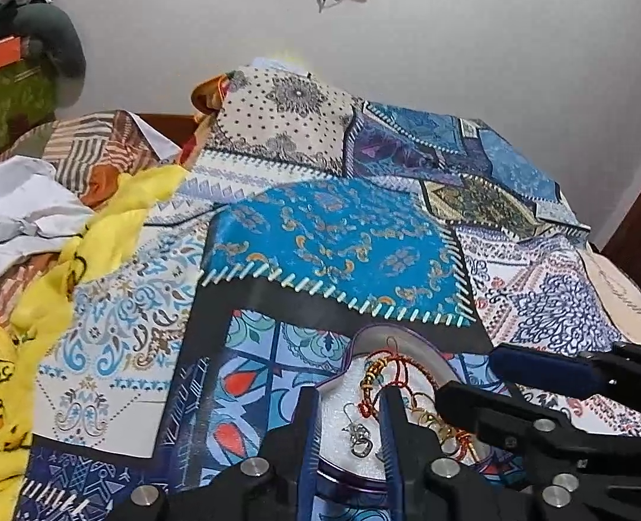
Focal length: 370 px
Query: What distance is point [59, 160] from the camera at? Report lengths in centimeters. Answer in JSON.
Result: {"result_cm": 70.0}
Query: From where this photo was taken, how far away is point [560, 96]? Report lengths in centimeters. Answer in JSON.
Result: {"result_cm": 135.0}
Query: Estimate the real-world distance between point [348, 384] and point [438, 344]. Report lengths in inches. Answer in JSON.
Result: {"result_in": 3.9}
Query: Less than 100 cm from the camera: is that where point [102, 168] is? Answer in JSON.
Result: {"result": true}
